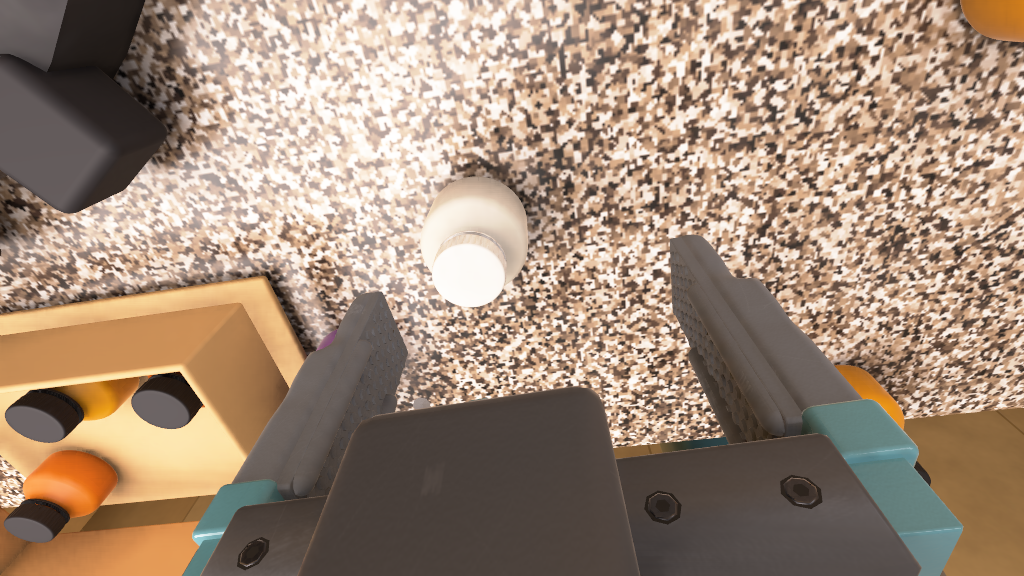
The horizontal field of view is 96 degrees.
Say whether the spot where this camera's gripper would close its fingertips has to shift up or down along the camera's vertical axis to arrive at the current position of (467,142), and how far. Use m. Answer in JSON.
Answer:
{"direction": "up", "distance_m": 0.076}

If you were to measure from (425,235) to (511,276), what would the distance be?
0.045 metres

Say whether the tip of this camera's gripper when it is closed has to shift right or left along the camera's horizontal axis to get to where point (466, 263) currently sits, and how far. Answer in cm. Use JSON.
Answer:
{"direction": "left", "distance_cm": 2.5}

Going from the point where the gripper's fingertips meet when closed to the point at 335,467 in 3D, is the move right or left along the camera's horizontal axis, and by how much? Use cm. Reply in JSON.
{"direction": "left", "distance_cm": 4.8}

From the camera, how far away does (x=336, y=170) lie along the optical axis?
236 millimetres

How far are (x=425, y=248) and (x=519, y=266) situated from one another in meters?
0.045

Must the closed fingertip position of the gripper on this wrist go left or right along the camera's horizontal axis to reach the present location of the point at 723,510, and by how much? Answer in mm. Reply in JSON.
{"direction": "right", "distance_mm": 22}

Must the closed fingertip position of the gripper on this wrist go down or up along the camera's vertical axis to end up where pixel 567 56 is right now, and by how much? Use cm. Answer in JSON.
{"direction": "up", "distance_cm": 10.8}

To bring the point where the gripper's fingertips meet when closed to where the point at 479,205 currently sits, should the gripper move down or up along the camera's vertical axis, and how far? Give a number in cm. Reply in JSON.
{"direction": "up", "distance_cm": 4.1}

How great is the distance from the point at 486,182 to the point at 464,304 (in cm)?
6.3

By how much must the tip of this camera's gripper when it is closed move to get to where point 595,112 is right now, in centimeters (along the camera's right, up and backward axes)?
(3.4, 8.7, -6.1)

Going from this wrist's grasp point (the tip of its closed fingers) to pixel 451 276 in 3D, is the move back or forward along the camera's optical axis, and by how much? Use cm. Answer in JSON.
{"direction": "forward", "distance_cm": 4.0}

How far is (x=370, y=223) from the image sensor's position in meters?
0.251

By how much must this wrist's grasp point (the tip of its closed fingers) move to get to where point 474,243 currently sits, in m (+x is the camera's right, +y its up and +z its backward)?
(-0.021, 0.022, -0.033)

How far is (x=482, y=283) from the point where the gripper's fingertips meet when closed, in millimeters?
46

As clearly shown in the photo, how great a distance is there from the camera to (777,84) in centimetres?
21.2

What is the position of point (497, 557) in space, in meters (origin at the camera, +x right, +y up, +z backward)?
(-0.001, -0.023, -0.040)

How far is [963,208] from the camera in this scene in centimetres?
24.2

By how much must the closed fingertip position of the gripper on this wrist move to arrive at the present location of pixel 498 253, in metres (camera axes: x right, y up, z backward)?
(-0.011, 0.019, -0.038)

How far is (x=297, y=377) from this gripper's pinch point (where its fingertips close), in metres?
0.075
